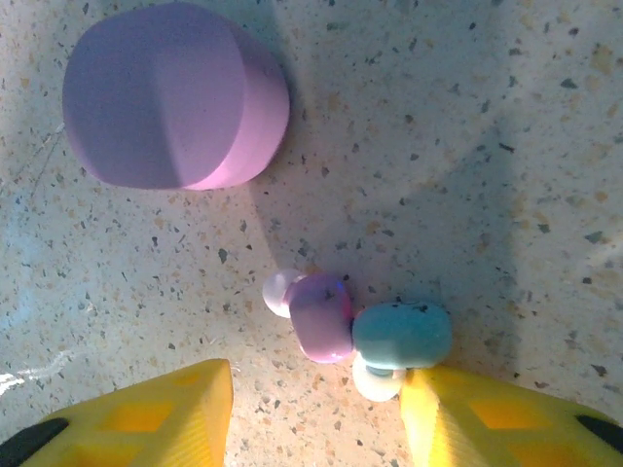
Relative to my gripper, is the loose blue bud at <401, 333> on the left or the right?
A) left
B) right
B
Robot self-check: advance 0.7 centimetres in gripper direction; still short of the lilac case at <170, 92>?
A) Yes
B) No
A
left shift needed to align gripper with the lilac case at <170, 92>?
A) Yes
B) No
A
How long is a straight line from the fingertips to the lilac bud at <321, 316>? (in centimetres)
1.8 centimetres
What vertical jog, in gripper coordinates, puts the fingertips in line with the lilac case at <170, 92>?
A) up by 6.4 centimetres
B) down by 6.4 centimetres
A
